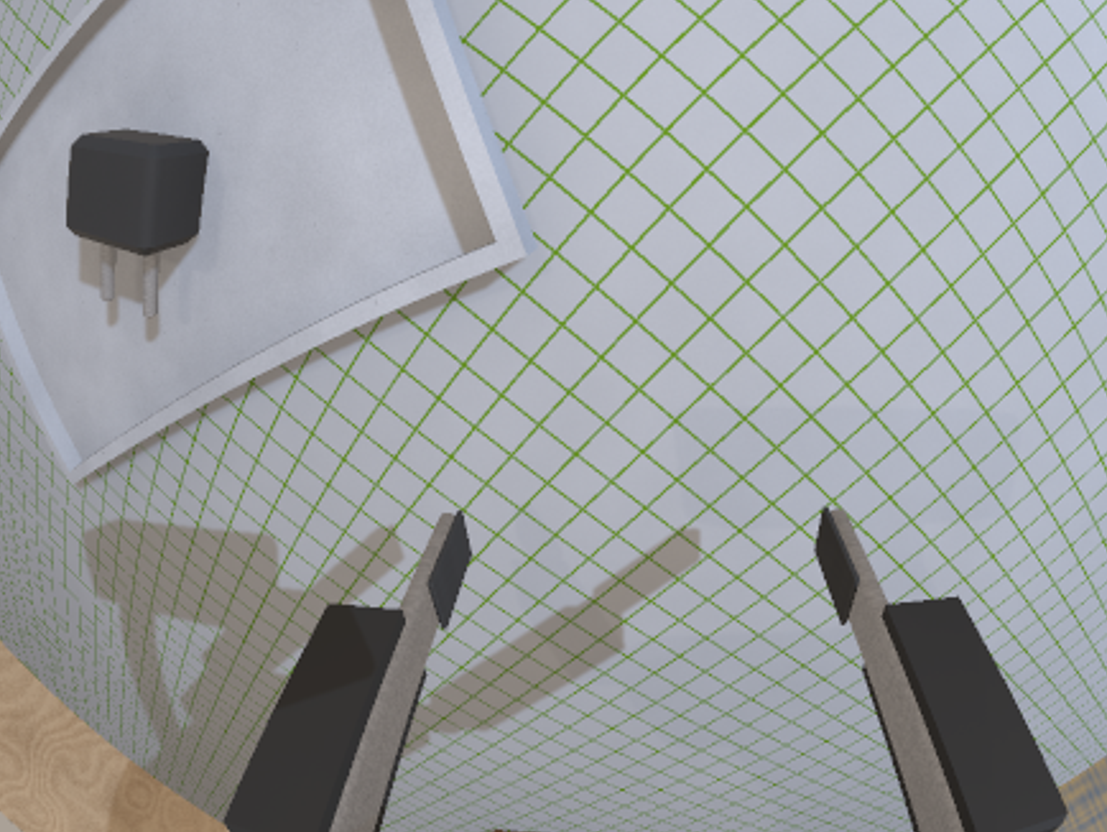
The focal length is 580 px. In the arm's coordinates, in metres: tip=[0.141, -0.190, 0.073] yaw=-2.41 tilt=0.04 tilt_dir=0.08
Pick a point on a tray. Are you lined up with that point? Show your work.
Tray: pixel (279, 202)
Where the gripper would land: (645, 466)
Offset right in the image ≈ -0.084 m
Offset up in the image ≈ 0.070 m
Image right, in the arm's axes = (cos(yaw), sin(yaw)) = (cos(-2.41), sin(-2.41)) = (-0.744, -0.668)
Image up, in the arm's axes = (-sin(yaw), cos(yaw)) = (0.668, -0.744)
Move = offset right * image right + offset up * image up = -0.084 * (-0.744, -0.668) + 0.070 * (0.668, -0.744) = (0.109, 0.004) m
Target = tip + move = (0.141, -0.190) + (0.109, 0.004) = (0.250, -0.186) m
Length of the move = sqrt(0.109^2 + 0.004^2) = 0.109 m
Lined up (within 0.02 m)? 0.109 >= 0.02, so no
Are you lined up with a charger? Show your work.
Charger: pixel (136, 197)
Where the gripper would land: (645, 466)
Offset right in the image ≈ -0.110 m
Offset up in the image ≈ 0.079 m
Image right, in the arm's axes = (cos(yaw), sin(yaw)) = (cos(-2.41), sin(-2.41)) = (-0.744, -0.668)
Image up, in the arm's axes = (-sin(yaw), cos(yaw)) = (0.668, -0.744)
Move = offset right * image right + offset up * image up = -0.110 * (-0.744, -0.668) + 0.079 * (0.668, -0.744) = (0.135, 0.015) m
Target = tip + move = (0.141, -0.190) + (0.135, 0.015) = (0.276, -0.175) m
Length of the move = sqrt(0.135^2 + 0.015^2) = 0.136 m
Lined up (within 0.02 m)? 0.136 >= 0.02, so no
